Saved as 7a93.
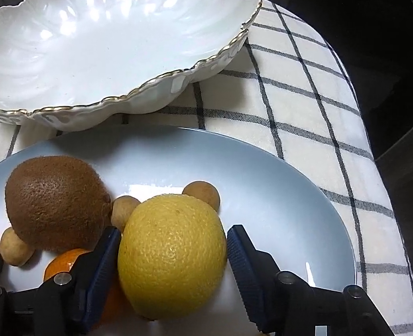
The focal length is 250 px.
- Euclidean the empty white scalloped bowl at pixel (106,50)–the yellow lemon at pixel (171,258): 22 cm
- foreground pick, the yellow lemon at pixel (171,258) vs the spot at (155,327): the yellow lemon at pixel (171,258)
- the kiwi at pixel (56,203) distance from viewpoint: 10 cm
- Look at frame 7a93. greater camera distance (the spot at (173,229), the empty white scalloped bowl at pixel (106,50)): the empty white scalloped bowl at pixel (106,50)
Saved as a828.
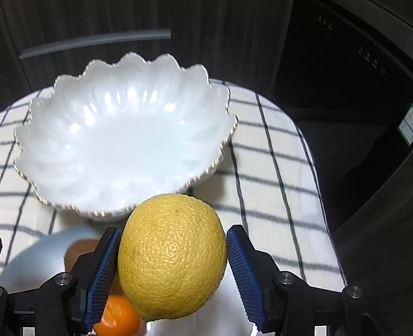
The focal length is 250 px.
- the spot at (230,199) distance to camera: 30 cm
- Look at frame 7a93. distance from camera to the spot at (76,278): 7 cm
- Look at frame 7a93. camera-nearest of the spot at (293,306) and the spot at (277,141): the spot at (293,306)
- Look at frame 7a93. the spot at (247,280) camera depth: 8 cm
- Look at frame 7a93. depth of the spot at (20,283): 12 cm
